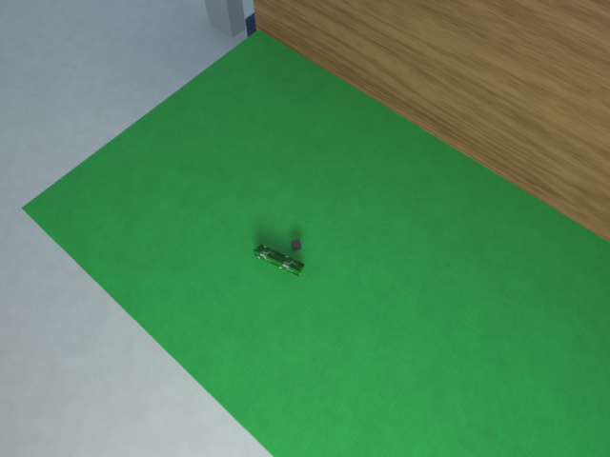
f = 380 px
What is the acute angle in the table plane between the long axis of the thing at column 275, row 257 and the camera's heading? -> 67 deg
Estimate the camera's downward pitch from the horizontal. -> 65 deg
